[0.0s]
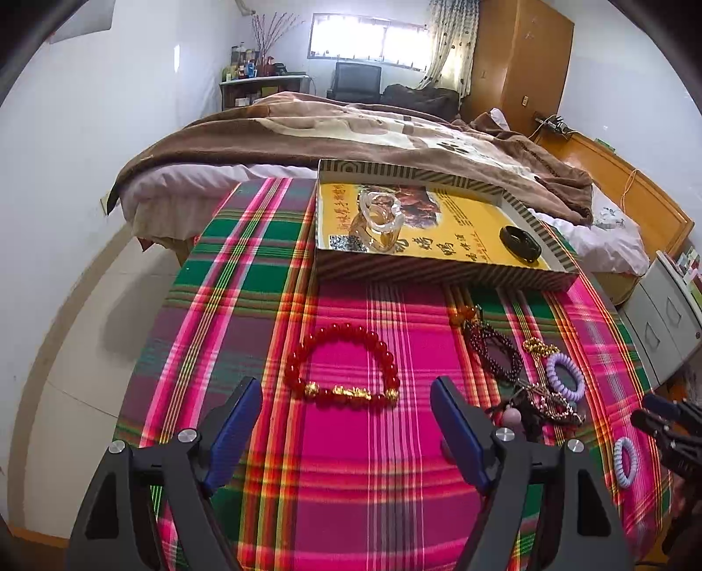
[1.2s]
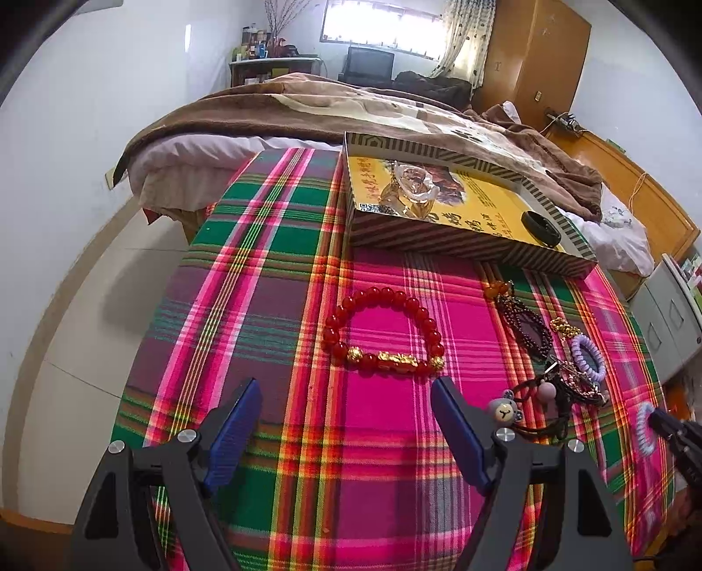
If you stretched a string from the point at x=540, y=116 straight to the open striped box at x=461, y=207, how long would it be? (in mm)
approximately 2152 millimetres

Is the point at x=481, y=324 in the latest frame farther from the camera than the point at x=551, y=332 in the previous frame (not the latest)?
no

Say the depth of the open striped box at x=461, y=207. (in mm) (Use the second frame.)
approximately 291 millimetres

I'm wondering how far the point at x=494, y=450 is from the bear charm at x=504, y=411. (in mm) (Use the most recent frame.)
approximately 82 millimetres

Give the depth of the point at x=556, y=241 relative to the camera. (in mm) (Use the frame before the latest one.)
approximately 289 millimetres

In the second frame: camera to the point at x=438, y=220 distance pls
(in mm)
approximately 262 millimetres

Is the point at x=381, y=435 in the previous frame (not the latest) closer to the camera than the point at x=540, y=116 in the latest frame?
yes

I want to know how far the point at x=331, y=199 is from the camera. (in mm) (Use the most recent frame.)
approximately 265 millimetres

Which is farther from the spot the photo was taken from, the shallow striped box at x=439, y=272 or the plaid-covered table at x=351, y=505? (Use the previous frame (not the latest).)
the shallow striped box

